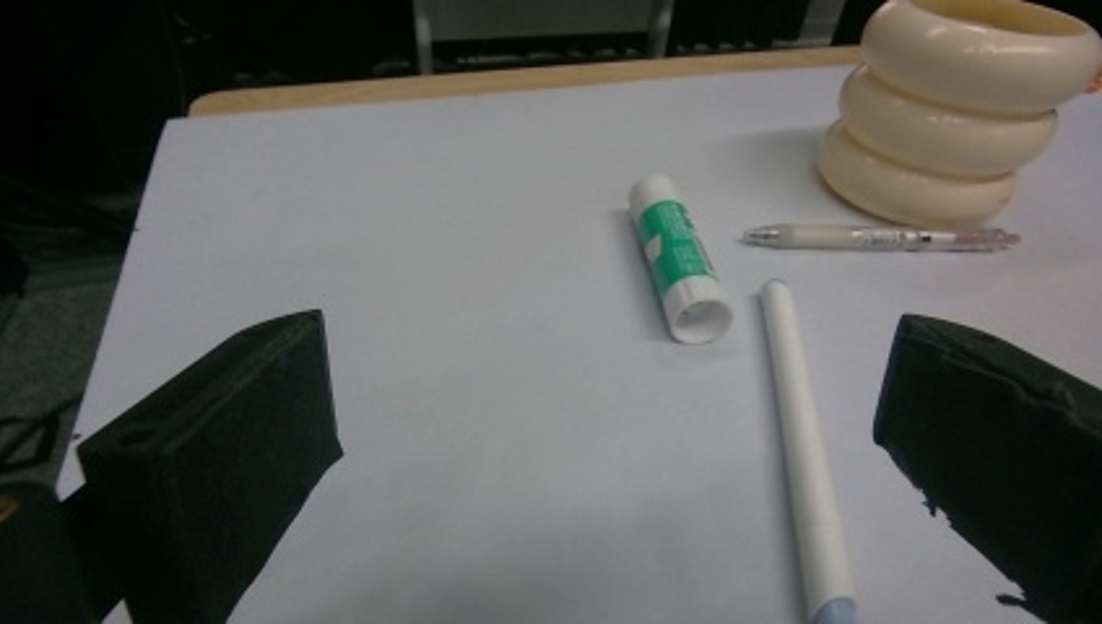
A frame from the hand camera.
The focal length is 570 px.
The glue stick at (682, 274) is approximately 0.9 inches in width.
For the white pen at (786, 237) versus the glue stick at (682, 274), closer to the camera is the glue stick.
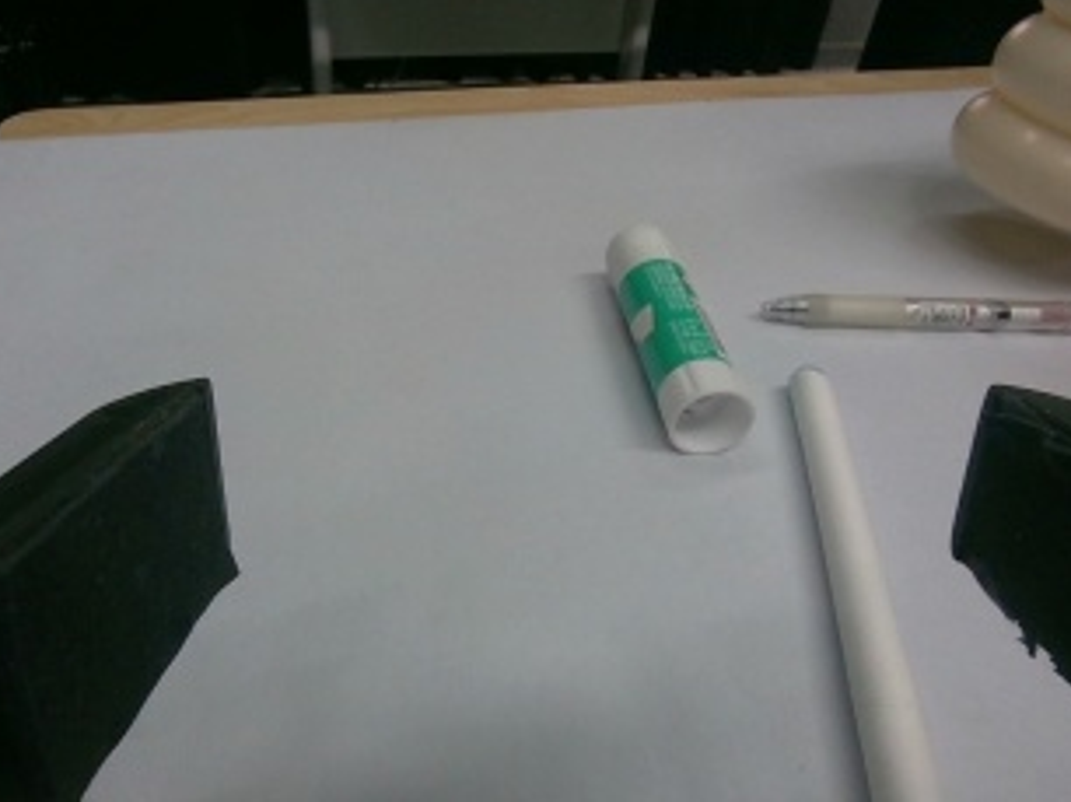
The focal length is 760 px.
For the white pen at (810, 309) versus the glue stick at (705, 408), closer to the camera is the glue stick.
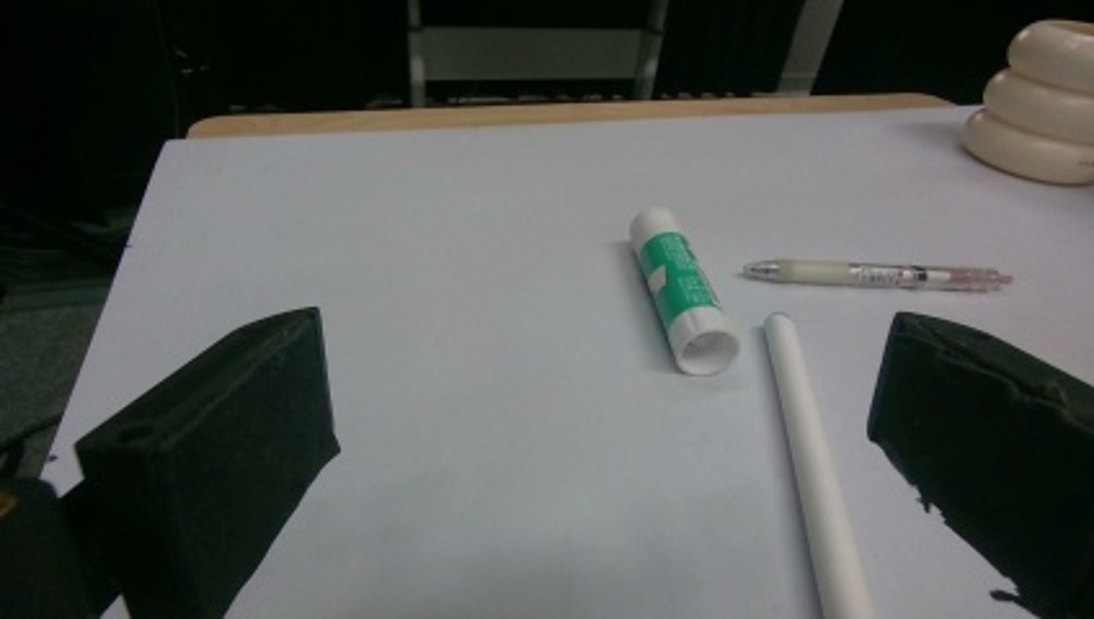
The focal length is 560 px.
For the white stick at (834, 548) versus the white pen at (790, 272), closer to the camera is the white stick.
